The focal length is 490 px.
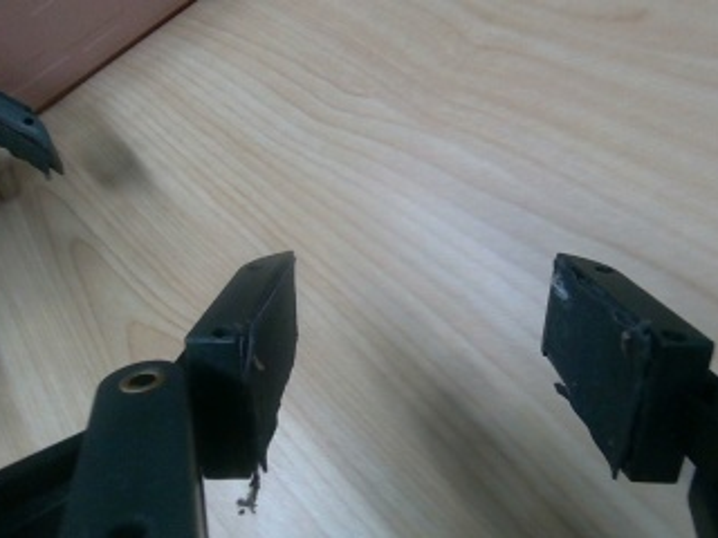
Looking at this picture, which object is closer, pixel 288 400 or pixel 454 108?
pixel 288 400

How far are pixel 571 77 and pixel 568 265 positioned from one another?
0.412 feet

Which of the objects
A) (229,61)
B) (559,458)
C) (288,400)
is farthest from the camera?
(229,61)

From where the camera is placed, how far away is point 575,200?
0.512ft

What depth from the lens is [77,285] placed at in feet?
0.64

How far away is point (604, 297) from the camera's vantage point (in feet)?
0.26

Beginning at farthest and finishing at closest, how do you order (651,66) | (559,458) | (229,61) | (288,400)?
(229,61) → (651,66) → (288,400) → (559,458)

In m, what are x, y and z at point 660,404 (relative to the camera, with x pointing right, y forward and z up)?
(0.042, 0.066, -0.019)

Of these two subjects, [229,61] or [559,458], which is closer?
[559,458]

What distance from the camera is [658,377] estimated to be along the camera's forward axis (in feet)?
0.21

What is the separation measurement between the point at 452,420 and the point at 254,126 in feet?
0.50

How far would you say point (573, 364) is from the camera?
0.09 metres

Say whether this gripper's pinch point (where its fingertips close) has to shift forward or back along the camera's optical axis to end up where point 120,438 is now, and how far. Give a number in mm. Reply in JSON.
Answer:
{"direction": "back", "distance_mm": 54}

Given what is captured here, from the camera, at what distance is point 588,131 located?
16.8 cm

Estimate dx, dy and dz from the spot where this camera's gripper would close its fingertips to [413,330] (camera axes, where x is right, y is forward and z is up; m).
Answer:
(0.005, 0.037, -0.012)

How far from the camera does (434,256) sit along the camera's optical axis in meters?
0.16

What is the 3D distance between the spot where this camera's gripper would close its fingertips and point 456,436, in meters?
0.04

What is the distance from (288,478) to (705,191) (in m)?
0.15

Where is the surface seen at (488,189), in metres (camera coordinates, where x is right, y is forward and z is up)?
(0.045, 0.168, 0.028)

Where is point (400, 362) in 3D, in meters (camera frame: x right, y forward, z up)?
(0.012, 0.145, -0.028)

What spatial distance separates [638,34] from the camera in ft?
0.61

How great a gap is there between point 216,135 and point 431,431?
16.0 cm

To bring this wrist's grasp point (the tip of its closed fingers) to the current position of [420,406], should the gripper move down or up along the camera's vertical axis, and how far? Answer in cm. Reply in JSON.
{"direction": "down", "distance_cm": 3.2}

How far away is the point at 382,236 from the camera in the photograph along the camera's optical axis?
16.9cm

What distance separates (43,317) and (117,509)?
17.5 cm

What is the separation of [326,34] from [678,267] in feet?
0.61
